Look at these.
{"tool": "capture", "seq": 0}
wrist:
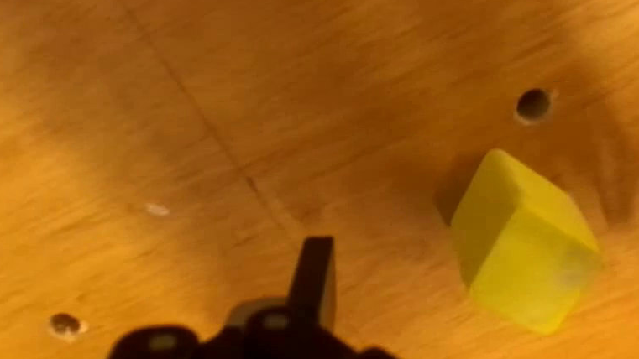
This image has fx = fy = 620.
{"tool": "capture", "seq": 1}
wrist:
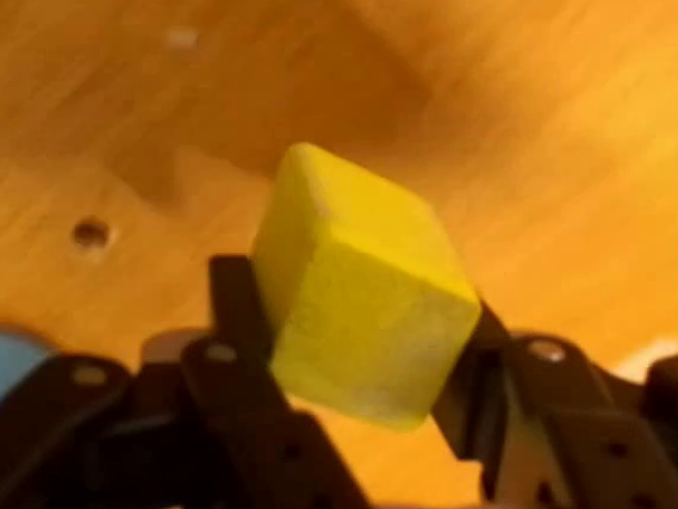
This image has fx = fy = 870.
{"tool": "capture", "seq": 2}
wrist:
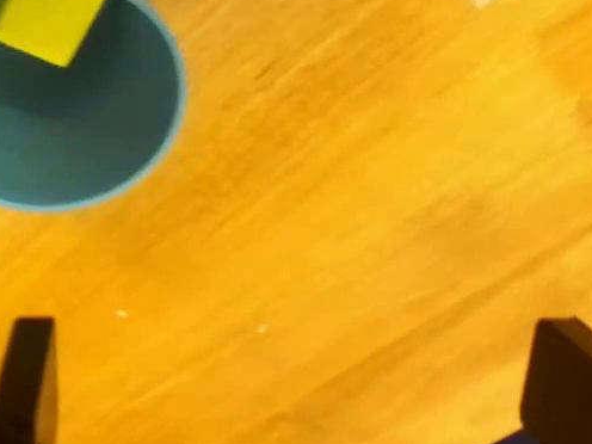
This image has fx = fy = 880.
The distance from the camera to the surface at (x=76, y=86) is 26.7 cm.
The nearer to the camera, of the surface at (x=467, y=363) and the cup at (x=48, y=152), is the cup at (x=48, y=152).
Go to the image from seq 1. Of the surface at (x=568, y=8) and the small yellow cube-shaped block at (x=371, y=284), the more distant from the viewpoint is the surface at (x=568, y=8).
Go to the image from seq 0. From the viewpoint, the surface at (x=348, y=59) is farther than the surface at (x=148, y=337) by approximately 4.8 cm.
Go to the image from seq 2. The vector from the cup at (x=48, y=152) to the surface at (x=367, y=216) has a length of 19.2 cm.
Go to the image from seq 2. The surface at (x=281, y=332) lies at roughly 44.2 cm from the camera.
